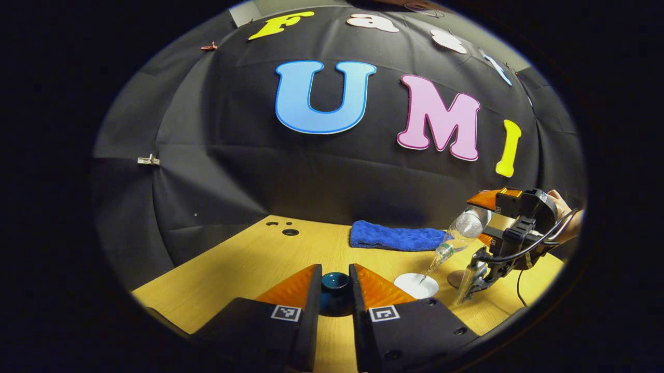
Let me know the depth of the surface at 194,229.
approximately 49.6 cm
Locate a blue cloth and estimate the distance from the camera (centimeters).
397,237, 49.0 cm
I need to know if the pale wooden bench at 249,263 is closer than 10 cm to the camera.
no
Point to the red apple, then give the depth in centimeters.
no red apple visible
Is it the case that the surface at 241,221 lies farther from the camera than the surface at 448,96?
yes
